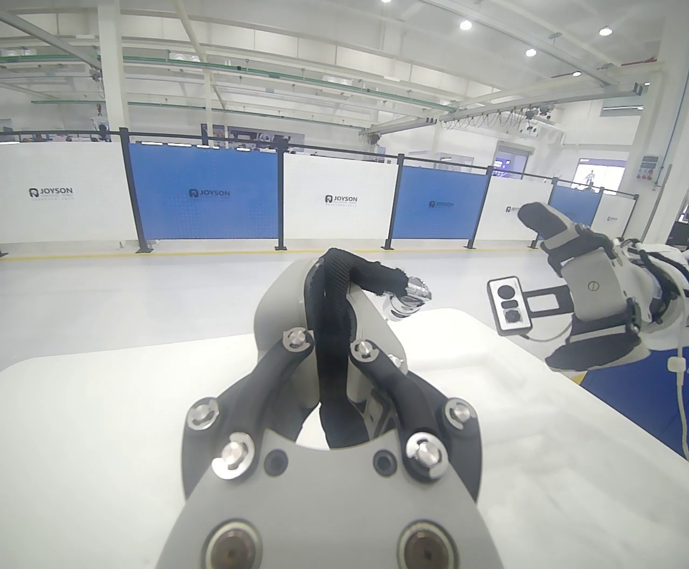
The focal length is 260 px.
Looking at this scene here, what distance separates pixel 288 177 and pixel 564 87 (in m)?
5.29

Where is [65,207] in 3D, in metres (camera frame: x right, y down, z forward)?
(-2.718, -0.786, 2.418)

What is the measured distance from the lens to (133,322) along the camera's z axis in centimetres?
162.2

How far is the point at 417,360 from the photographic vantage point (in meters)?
0.50

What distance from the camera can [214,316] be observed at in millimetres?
1789

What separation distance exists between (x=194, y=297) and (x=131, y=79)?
15.574ft

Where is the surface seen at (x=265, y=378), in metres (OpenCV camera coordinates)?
(-0.021, 0.028, 0.078)

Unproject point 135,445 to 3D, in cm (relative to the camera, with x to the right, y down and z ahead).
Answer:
(-25.2, 20.3, 31.0)

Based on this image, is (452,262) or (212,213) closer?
(212,213)

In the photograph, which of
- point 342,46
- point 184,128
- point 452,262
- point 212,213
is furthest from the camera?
point 184,128

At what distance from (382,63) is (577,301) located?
6258 mm

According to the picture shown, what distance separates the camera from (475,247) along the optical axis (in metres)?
3.85

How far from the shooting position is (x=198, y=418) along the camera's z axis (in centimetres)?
6.7

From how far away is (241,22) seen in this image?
3.47 metres

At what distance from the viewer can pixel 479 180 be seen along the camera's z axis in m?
3.39

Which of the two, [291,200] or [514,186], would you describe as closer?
[291,200]

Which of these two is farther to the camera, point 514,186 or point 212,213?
point 514,186

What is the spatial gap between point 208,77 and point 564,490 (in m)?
6.27

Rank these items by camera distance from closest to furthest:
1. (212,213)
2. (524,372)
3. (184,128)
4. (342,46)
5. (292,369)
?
(292,369), (524,372), (212,213), (342,46), (184,128)

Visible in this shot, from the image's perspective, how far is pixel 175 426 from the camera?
341 millimetres

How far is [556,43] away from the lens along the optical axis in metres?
3.49

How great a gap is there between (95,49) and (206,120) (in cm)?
192.9

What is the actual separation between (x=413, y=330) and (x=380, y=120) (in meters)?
6.31
